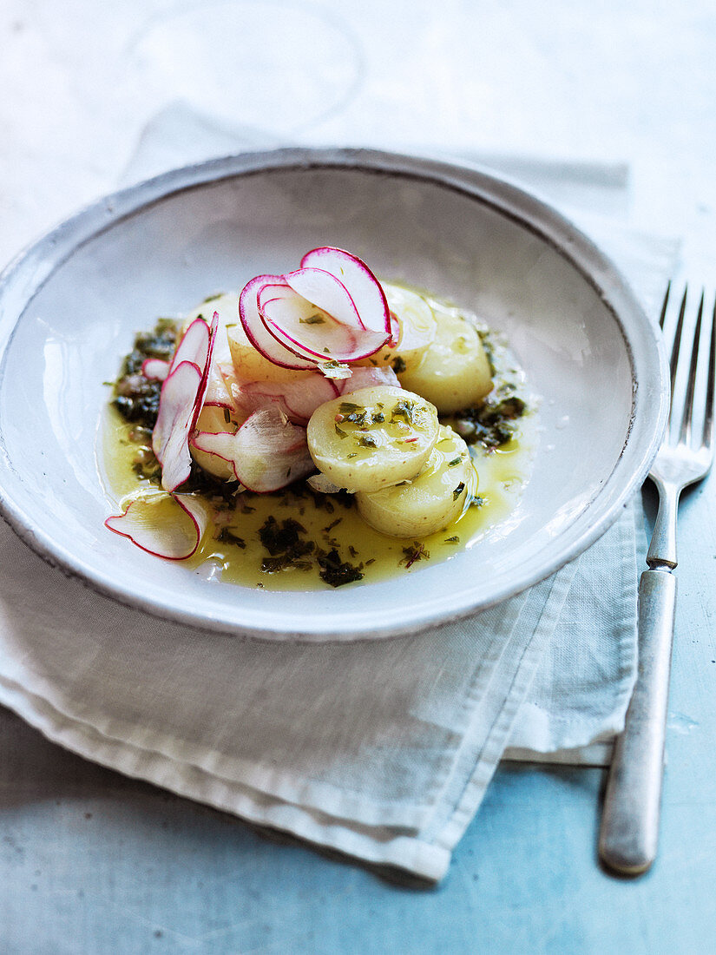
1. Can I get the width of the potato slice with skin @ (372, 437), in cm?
4.3 cm
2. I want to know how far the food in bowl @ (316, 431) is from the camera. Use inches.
15.7 in
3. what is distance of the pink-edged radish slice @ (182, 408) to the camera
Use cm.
41.6 cm
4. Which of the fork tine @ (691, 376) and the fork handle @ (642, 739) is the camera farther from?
The fork tine
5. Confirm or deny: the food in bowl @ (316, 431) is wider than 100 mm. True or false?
True
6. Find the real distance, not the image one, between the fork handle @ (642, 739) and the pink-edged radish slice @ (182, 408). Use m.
0.187 m
